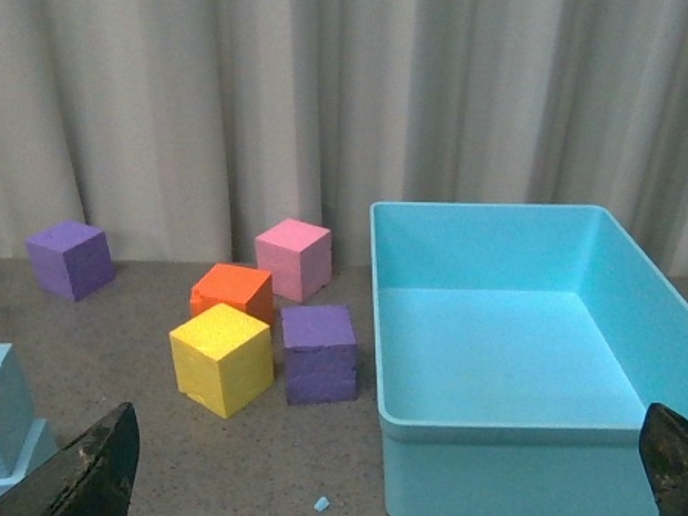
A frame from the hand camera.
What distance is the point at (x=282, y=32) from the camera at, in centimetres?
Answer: approximately 62.1 centimetres
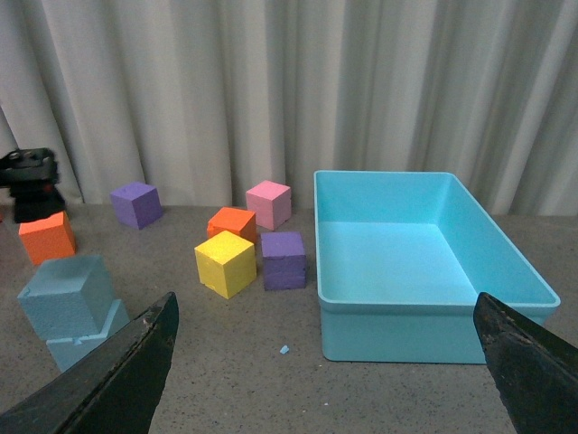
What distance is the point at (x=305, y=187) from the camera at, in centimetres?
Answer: approximately 76.0 centimetres
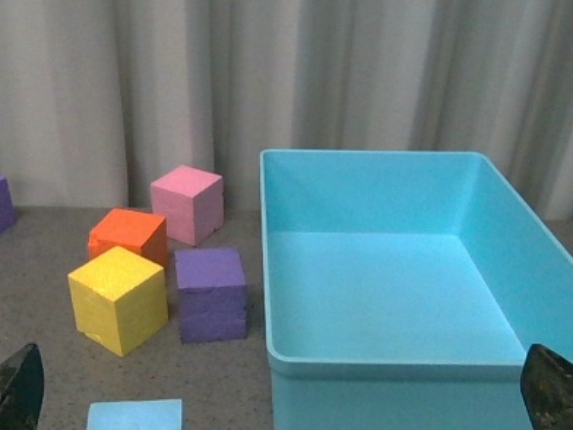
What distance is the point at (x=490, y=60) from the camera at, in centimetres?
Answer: approximately 70.6 centimetres
